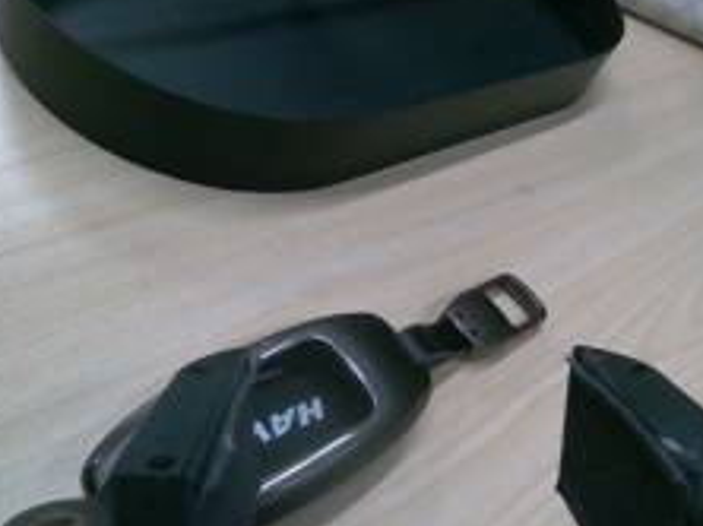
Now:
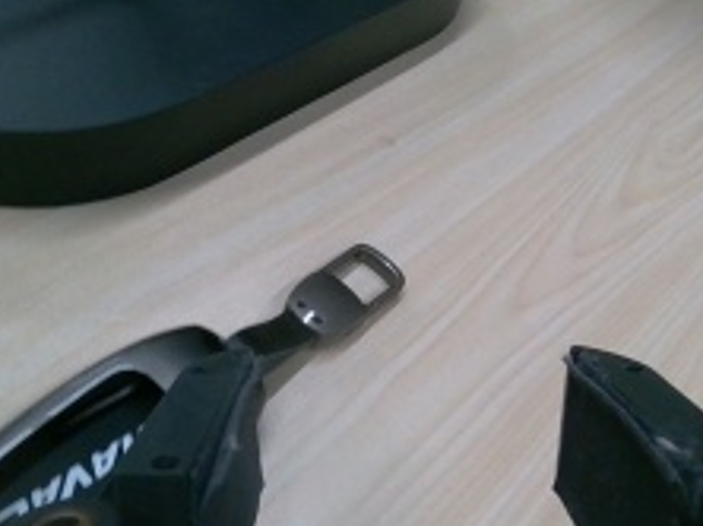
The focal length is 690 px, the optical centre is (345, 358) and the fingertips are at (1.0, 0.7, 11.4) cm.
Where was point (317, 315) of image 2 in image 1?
[473, 328]
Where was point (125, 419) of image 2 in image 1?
[295, 388]
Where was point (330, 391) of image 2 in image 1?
[478, 401]
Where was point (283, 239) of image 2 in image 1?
[437, 256]
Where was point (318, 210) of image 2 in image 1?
[467, 238]
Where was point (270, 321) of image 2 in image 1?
[432, 325]
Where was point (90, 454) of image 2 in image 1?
[269, 415]
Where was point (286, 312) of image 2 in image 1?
[444, 319]
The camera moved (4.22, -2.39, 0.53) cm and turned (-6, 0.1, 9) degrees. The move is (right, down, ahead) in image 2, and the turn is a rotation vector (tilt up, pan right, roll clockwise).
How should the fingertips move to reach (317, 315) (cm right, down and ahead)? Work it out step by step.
In image 1: (473, 328)
Lens distortion: small
With the camera's turn undone = (473, 328) rotated by (6, -0.1, -9) degrees = (461, 235)
Disparity in x = 461 - 317 = 144 px
Pixels from centre = 461 - 345 = 116 px
Depth = (focal length * move right - pixels from centre * move ahead) / disparity = (690 * 4.22 - 116 * 0.53) / 144 = (2911.8 - 61.48) / 144 = 2850.32 / 144 = 19.8 cm
Right of the camera = (x - centre x) * depth / focal length = (317 - 345) * 19.8 / 690 = -0.8 cm
Down from the camera = (y - centre y) * depth / focal length = (315 - 358) * 19.8 / 690 = -1.2 cm
From the fingertips = (right, down, depth) - fingertips = (-0.8, -1.2, 19.8) - (1.0, 0.7, 11.4) = (-1.8, -1.9, 8.4) cm
Between the fingers? no
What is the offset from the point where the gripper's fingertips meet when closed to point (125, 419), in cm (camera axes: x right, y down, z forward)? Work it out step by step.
In image 1: (295, 388)
Lens distortion: small
With the camera's turn undone = (295, 388) rotated by (6, -0.1, -9) degrees = (293, 324)
Disparity in x = 293 - 125 = 168 px
Pixels from centre = 293 - 345 = -52 px
Depth = (focal length * move right - pixels from centre * move ahead) / disparity = (690 * 4.22 - (-52) * 0.53) / 168 = (2911.8 - (-27.56)) / 168 = 2939.36 / 168 = 17.5 cm
Right of the camera = (x - centre x) * depth / focal length = (125 - 345) * 17.5 / 690 = -5.6 cm
Down from the camera = (y - centre y) * depth / focal length = (419 - 358) * 17.5 / 690 = 1.5 cm
From the fingertips = (right, down, depth) - fingertips = (-5.6, 1.5, 17.5) - (1.0, 0.7, 11.4) = (-6.6, 0.8, 6.1) cm
Between the fingers? no
